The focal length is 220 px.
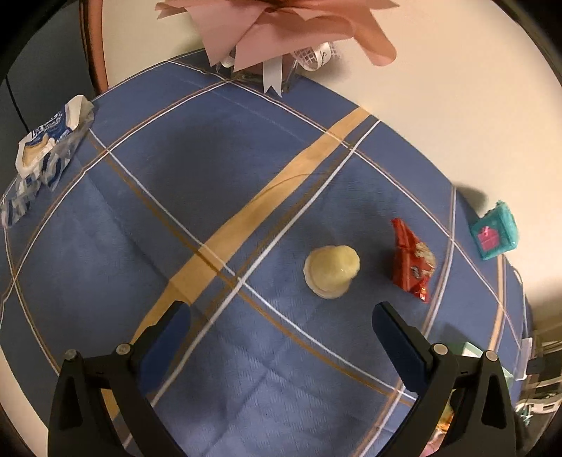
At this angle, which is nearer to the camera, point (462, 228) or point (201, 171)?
point (201, 171)

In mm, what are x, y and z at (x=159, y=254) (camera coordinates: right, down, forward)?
(-101, 11, 161)

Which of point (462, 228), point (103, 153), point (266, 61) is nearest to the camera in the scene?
point (103, 153)

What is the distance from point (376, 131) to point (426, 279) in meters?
0.255

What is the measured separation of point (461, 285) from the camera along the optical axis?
219 mm

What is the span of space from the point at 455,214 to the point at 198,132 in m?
0.406

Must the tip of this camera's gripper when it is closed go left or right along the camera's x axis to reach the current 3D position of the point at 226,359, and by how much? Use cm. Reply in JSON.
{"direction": "left", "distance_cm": 4.1}

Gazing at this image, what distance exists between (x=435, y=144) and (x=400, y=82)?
0.128 meters

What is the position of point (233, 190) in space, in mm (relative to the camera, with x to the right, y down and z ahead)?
(-44, -49, 198)

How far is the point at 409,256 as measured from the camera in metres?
0.164

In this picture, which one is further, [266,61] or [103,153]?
[266,61]

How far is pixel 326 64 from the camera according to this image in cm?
29.6

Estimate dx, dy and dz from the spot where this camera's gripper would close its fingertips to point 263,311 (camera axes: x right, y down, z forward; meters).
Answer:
(-0.012, 0.020, 0.032)

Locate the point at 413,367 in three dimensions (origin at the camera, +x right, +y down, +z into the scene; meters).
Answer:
(0.051, 0.048, 0.060)

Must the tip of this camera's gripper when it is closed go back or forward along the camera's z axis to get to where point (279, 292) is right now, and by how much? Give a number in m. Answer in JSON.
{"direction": "forward", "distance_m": 0.041}

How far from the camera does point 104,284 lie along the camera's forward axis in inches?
5.44

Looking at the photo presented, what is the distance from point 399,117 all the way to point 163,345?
0.438 m

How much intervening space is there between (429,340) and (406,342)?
0.583 feet

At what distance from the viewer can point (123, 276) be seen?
0.146m

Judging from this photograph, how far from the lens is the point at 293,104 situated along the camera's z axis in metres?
0.278

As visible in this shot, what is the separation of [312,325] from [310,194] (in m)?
0.126

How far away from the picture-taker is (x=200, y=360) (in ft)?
0.450

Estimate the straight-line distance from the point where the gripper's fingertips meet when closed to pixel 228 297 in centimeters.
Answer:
5.0

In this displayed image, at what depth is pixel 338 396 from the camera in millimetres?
147

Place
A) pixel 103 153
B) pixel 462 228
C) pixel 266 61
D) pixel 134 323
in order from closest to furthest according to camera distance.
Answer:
1. pixel 134 323
2. pixel 103 153
3. pixel 266 61
4. pixel 462 228

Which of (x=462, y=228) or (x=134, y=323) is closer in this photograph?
(x=134, y=323)

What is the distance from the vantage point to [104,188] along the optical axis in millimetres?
169
